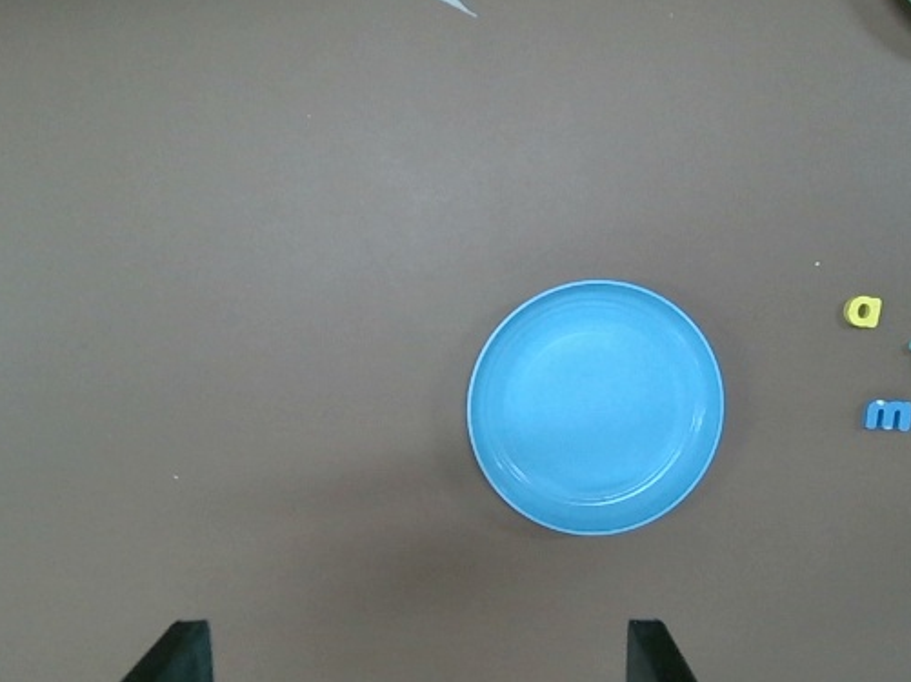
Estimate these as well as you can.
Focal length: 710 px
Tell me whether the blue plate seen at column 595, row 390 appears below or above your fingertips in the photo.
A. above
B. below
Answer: A.
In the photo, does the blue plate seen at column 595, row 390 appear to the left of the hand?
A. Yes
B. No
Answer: B.
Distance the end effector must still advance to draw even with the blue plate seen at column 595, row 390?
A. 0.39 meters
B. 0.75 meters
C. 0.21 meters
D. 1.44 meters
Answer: A.
